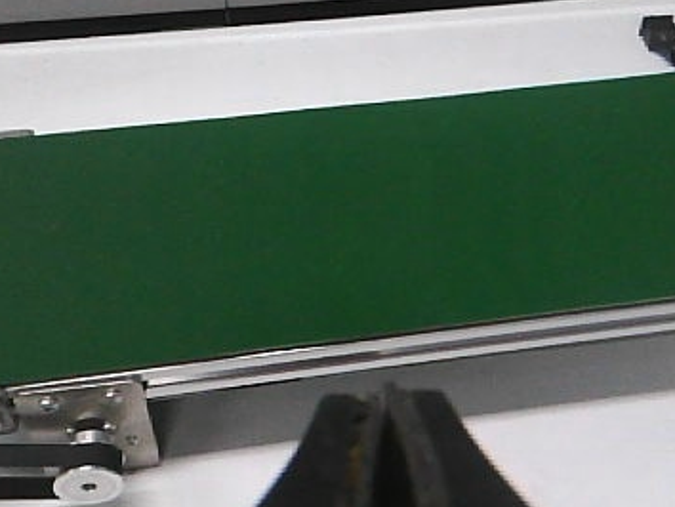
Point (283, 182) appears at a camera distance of eighteen inches.
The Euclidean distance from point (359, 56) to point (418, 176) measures eight inches.
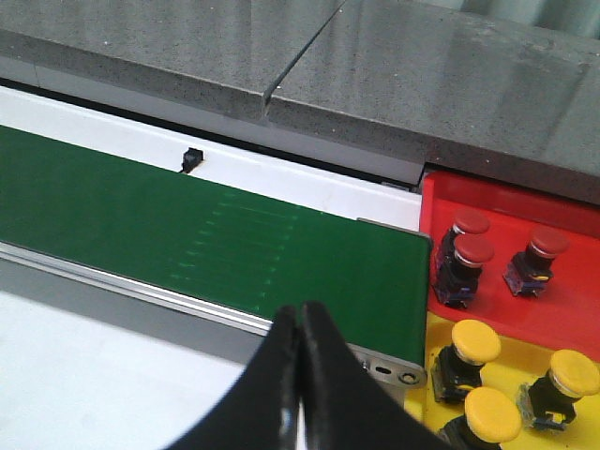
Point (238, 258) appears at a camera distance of sixteen inches.
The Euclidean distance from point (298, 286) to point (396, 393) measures five inches.
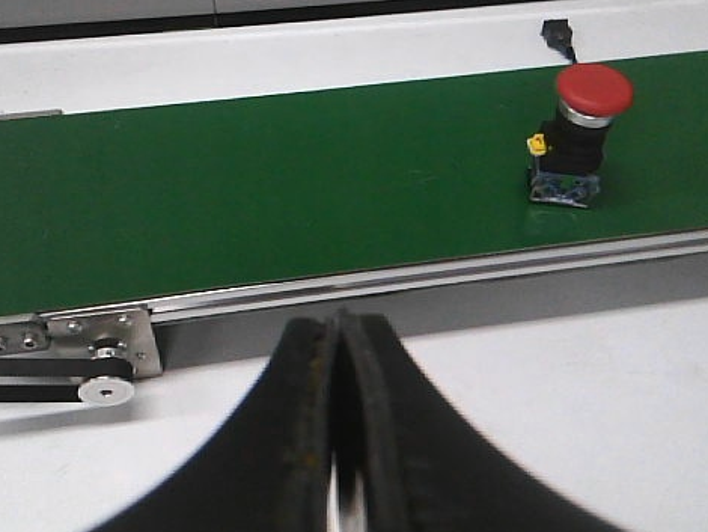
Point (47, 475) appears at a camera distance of fifteen inches.
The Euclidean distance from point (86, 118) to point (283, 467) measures seventeen inches.
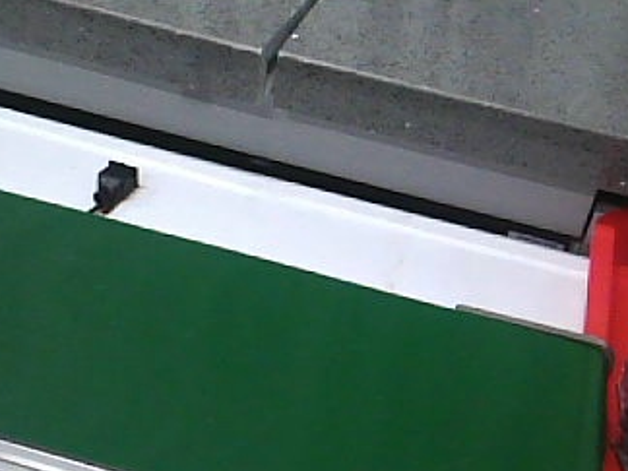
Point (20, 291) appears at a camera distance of seventeen inches.
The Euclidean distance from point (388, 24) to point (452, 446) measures fourteen inches.
